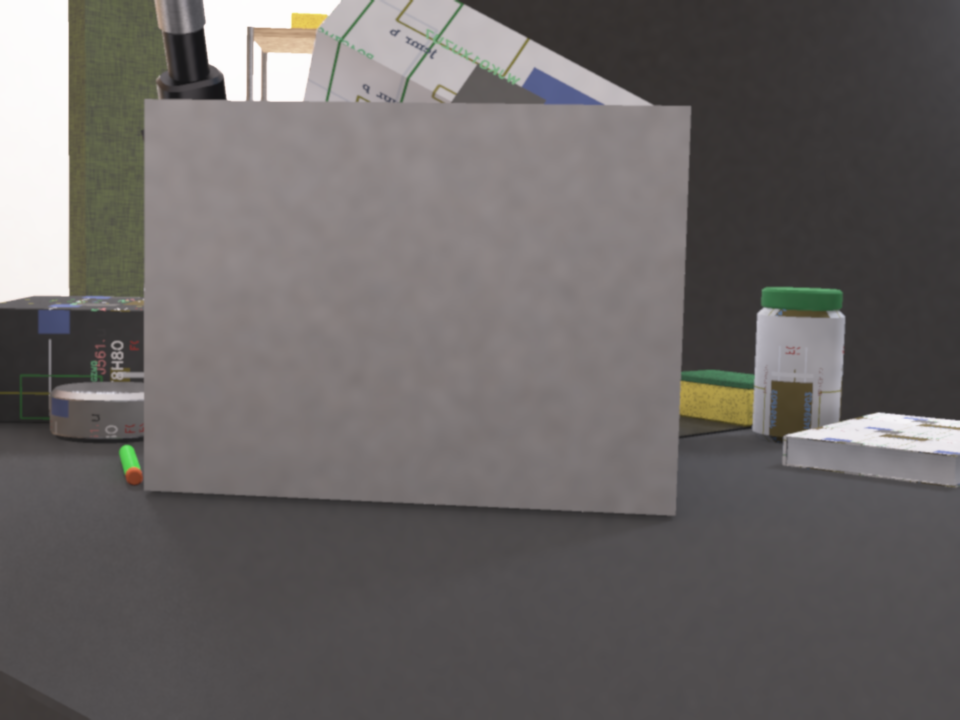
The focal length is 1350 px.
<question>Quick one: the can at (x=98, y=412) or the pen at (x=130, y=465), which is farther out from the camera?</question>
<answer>the can</answer>
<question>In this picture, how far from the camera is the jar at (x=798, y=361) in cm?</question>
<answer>100.6 cm</answer>
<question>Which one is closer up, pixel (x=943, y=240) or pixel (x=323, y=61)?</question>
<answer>pixel (x=323, y=61)</answer>
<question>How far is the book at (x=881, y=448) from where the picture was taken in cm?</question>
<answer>88.1 cm</answer>
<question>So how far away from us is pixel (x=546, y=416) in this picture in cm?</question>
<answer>73.6 cm</answer>
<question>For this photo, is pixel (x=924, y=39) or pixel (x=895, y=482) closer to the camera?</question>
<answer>pixel (x=895, y=482)</answer>
